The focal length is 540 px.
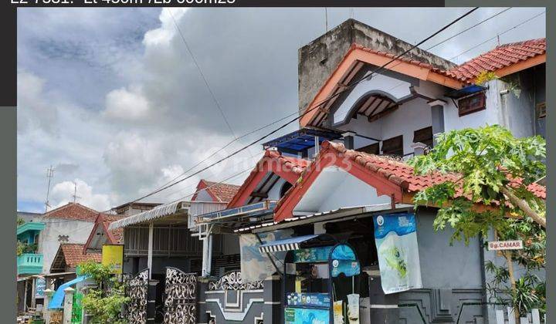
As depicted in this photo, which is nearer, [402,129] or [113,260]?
[402,129]

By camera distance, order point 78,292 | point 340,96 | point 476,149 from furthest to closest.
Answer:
point 78,292
point 340,96
point 476,149

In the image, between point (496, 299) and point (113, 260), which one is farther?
point (113, 260)

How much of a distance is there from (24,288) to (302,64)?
25.8m

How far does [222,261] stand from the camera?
17.1m

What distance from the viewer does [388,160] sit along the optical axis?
1073cm

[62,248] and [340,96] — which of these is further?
[62,248]

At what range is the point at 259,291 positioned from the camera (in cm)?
1222

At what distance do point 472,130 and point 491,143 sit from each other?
0.34 metres

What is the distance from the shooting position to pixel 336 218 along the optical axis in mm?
10023

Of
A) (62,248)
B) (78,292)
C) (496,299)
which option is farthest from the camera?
(62,248)

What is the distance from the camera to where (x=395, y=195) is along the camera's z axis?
8977 mm

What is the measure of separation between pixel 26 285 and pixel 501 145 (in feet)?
119

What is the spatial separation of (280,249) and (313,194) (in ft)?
5.35

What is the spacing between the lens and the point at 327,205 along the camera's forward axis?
11438 mm

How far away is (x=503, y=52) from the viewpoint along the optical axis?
13875 mm

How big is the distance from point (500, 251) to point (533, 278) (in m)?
0.71

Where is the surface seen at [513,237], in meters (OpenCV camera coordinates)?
(4.12, 1.33, 9.51)

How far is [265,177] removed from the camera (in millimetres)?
14227

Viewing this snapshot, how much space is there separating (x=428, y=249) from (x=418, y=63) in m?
4.75

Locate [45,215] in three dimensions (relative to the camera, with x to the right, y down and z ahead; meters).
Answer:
(-15.95, 3.68, 37.31)

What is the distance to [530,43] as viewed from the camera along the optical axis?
45.2ft

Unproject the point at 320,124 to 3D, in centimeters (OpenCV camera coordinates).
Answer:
(120, -107, 1551)
